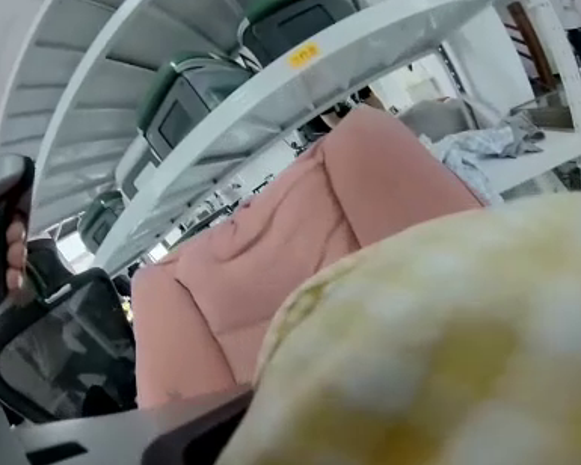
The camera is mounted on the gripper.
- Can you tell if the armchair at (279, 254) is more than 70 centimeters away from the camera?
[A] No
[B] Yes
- [A]
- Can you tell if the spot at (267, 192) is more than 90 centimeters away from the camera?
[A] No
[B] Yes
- [A]
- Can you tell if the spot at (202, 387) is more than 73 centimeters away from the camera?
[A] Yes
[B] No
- [B]
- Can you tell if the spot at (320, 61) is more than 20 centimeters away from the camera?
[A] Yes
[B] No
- [A]
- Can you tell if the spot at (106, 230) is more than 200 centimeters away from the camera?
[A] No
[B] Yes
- [A]
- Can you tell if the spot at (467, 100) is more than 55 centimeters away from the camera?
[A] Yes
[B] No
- [A]
